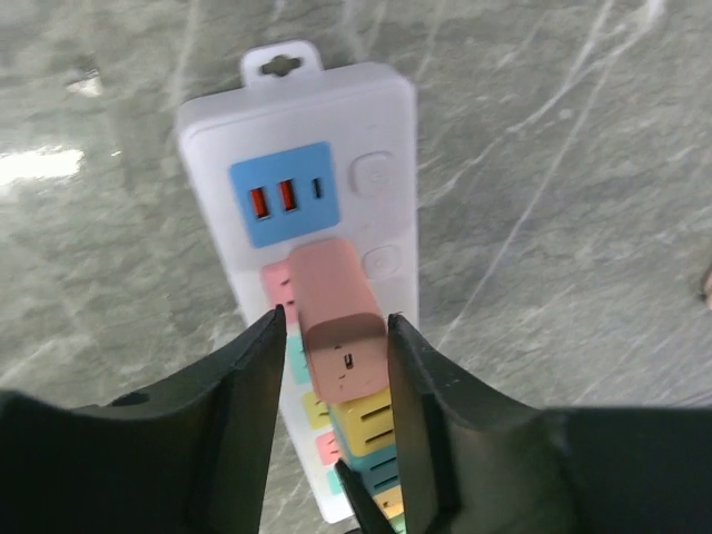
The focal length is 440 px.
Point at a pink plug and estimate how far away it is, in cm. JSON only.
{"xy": [342, 323], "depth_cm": 13.7}
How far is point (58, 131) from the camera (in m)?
0.14
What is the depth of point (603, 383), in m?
0.42
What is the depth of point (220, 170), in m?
0.14
